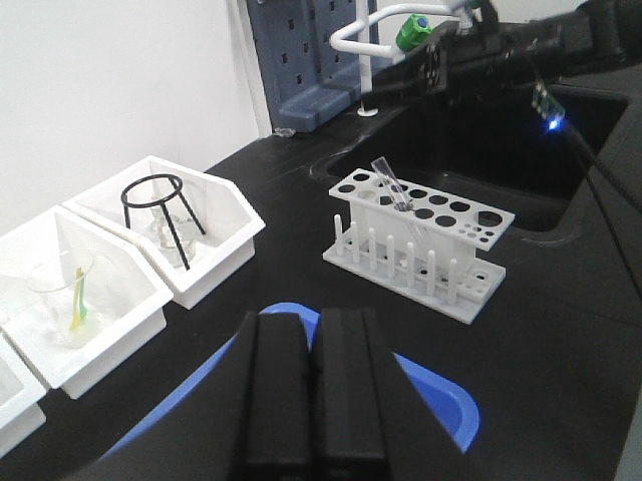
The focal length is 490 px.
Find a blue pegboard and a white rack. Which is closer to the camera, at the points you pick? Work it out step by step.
Blue pegboard: pixel (311, 79), depth ≈ 108.0 cm
White rack: pixel (417, 253), depth ≈ 61.2 cm
Comparison: 61.2 < 108.0
Closer to the camera: white rack
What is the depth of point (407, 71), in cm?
44.8
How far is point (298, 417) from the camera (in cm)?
8.6
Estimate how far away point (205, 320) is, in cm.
62.9
